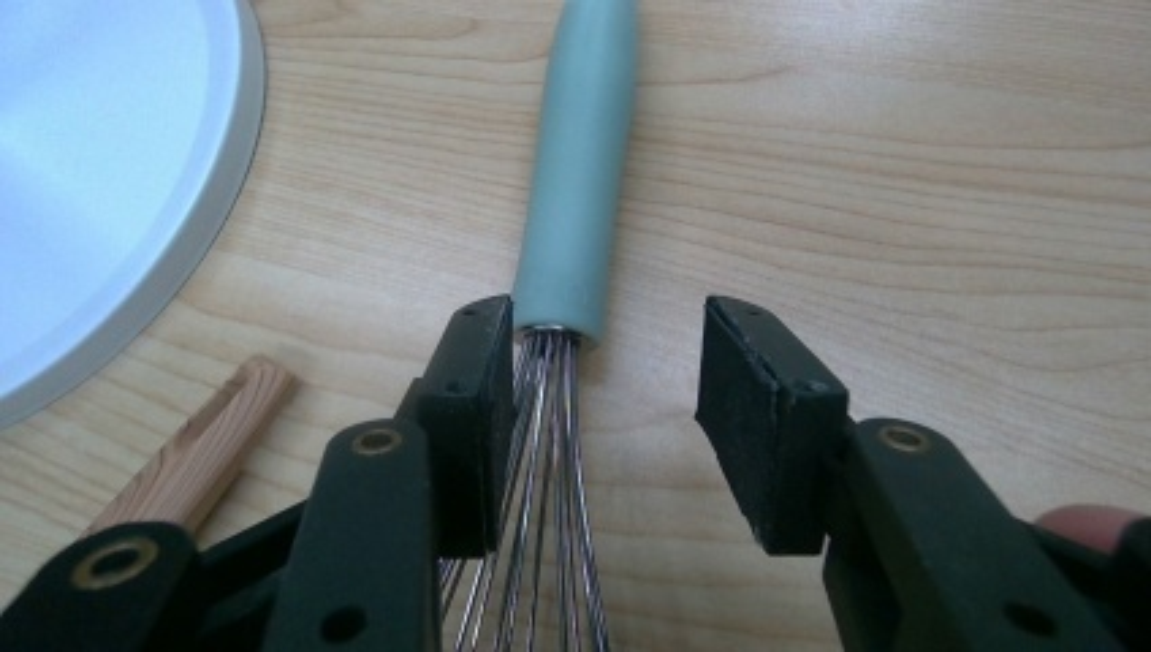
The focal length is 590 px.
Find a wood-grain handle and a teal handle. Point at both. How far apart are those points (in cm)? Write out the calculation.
Wood-grain handle: at (175, 493), depth ≈ 14.1 cm
Teal handle: at (590, 88), depth ≈ 15.2 cm
Difference across the image ≈ 14.3 cm
Depth difference = 15.2 - 14.1 = 1.1 cm
Distance = sqrt(difference across the image^2 + depth difference^2) = sqrt(14.3^2 + 1.1^2) = 14.3 cm
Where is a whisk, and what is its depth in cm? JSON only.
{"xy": [530, 593], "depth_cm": 13.7}
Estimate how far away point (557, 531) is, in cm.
13.9
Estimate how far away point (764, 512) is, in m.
0.08
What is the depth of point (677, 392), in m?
0.15
